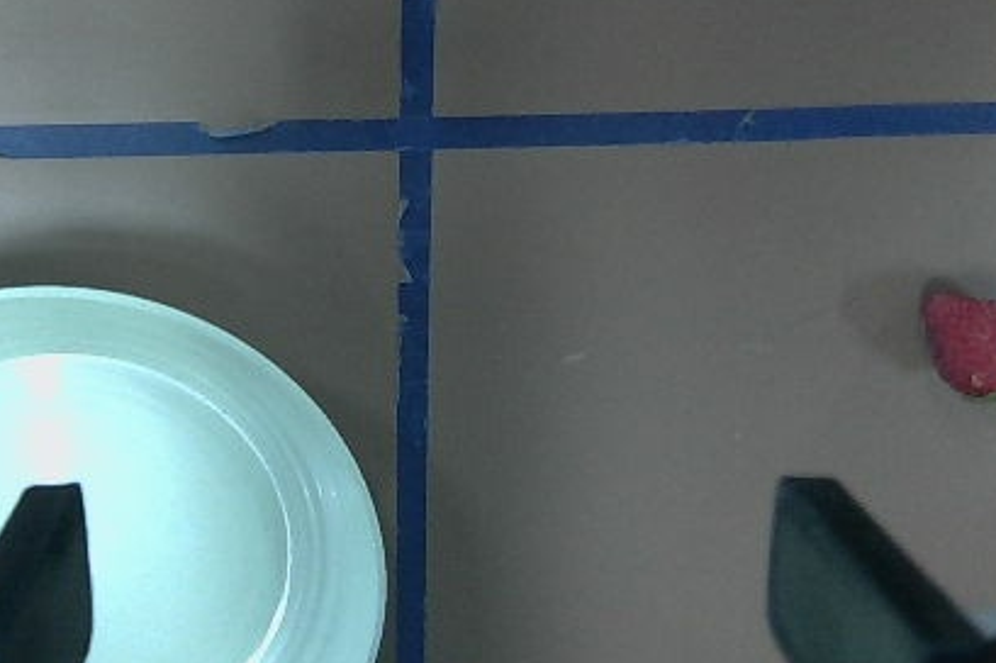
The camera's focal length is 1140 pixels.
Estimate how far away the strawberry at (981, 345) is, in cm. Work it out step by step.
True size ≈ 3.0 cm
Edges: (969, 395), (992, 301)
Apparent size = √((992 - 969)² + (395 - 301)²) = 97 px
Depth = focal length · true size / apparent size = 1140 · 3.0 / 97 = 35.3 cm
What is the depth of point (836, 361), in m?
0.366
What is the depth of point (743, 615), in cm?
38.9
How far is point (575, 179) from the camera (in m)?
0.344
